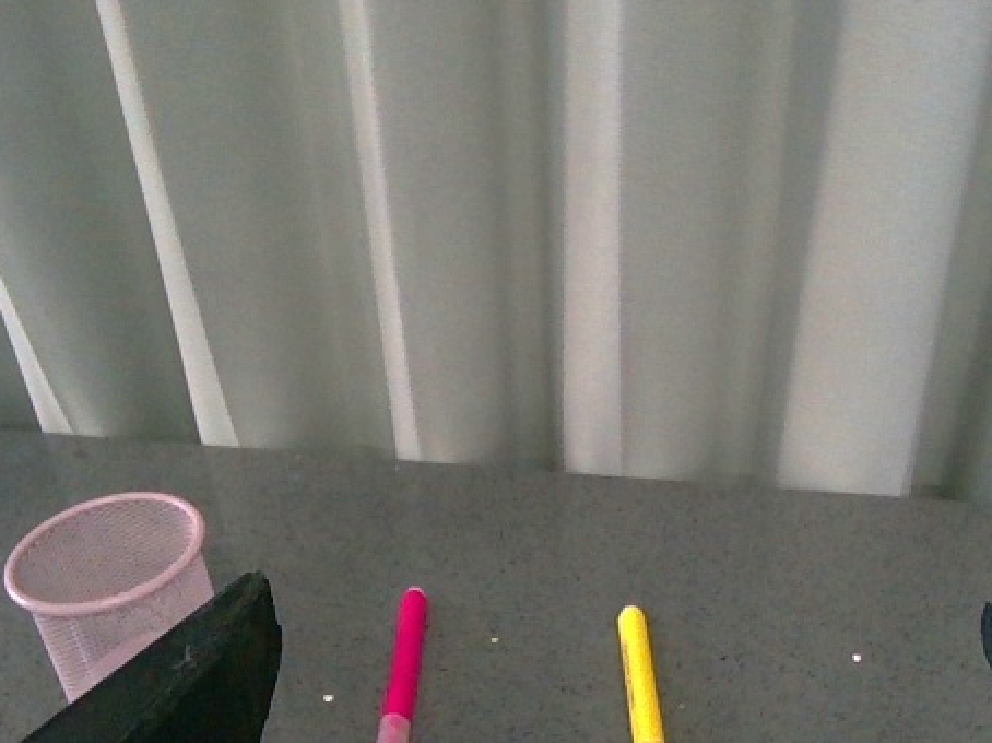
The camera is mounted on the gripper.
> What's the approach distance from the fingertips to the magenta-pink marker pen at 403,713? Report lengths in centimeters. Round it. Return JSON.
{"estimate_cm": 23}
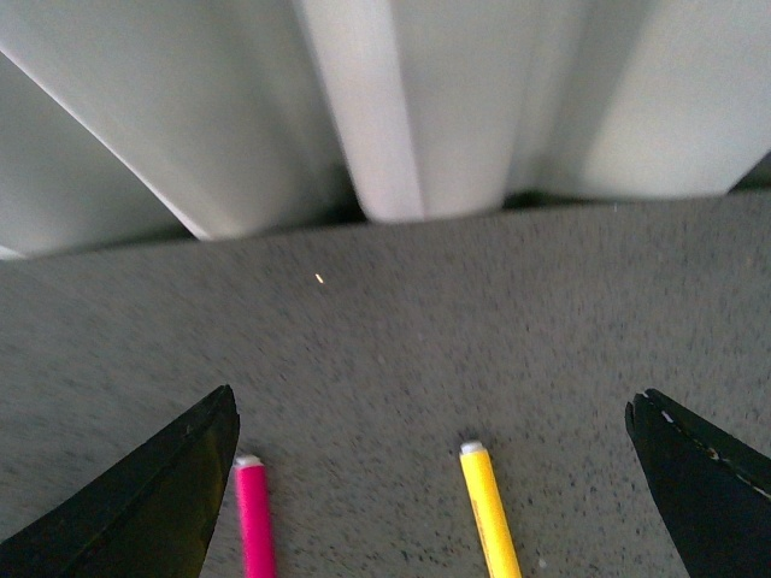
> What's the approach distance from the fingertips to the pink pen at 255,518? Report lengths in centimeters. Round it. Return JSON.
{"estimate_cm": 9}
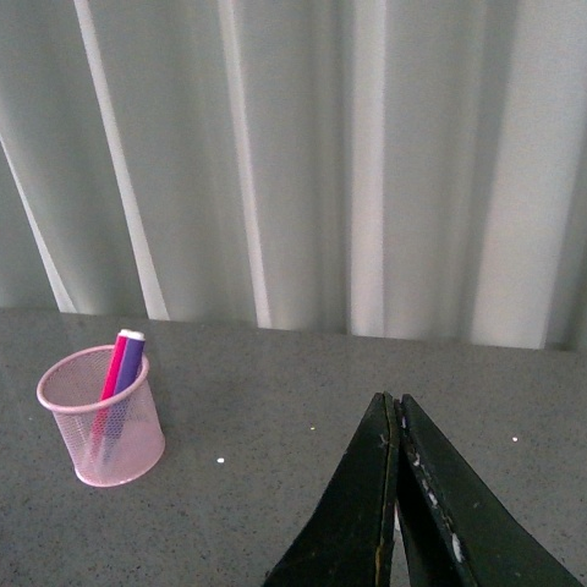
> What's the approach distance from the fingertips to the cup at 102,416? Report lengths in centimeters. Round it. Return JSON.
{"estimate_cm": 22}
